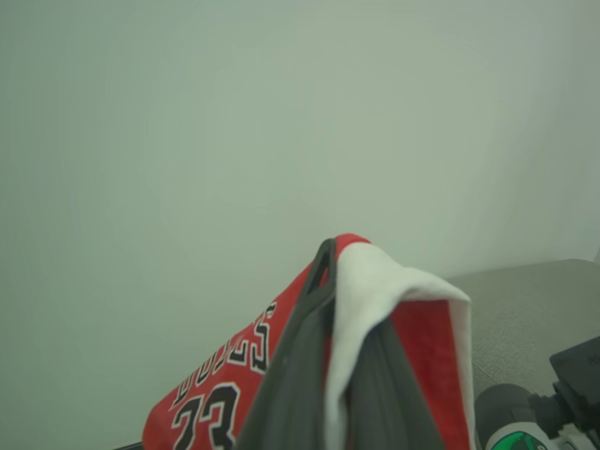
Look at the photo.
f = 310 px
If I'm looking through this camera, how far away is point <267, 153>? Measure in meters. approx. 0.507 m
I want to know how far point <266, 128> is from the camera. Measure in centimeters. approx. 49.2 cm
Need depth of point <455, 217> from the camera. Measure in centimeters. approx. 75.0 cm
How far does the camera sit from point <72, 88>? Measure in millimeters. approx. 386 mm
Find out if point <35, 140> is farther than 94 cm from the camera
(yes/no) no
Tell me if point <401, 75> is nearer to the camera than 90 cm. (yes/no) yes
